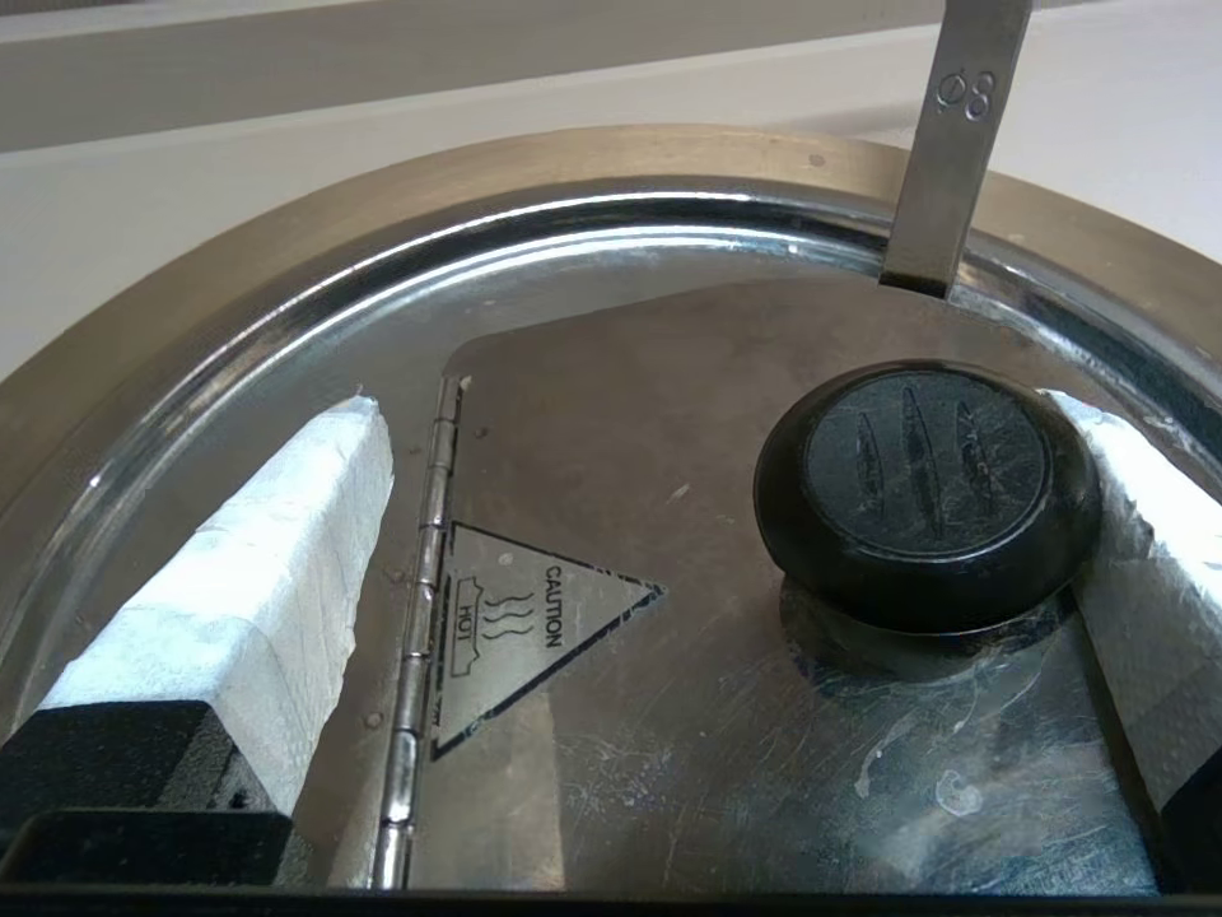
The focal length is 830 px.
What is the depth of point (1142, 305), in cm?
17.2
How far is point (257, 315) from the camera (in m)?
0.177
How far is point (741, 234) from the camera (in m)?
0.200
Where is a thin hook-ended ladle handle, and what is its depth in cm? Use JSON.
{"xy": [947, 218], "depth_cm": 17.6}
